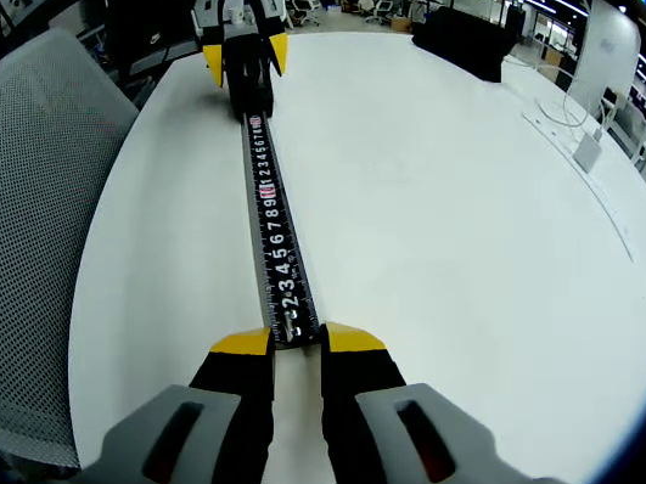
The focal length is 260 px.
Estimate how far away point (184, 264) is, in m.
0.157
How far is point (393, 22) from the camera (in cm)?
320.9
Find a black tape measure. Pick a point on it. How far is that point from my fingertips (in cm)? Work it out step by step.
Where the fingertips would meet: pixel (298, 324), depth: about 12.5 cm
Black tape measure: pixel (284, 285), depth: about 13.4 cm
Ahead = object depth - fingertip depth = 13.4 - 12.5 = 0.9 cm
Right of the fingertips: about -0.7 cm
Down from the fingertips: about -2.0 cm
Total distance = sqrt(ahead^2 + right^2 + down^2) = sqrt(0.9^2 + (-0.7)^2 + (-2.0)^2) = 2.3 cm
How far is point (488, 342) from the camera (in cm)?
10.4
